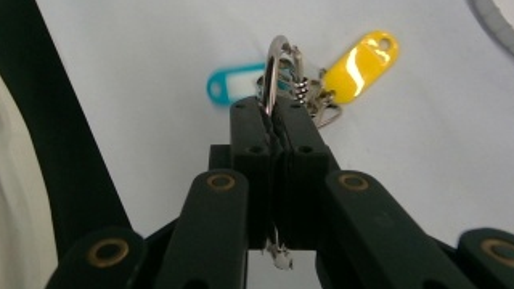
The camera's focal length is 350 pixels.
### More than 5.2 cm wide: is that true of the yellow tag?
Nope

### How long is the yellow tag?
4.4 cm

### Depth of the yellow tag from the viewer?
19.2 cm

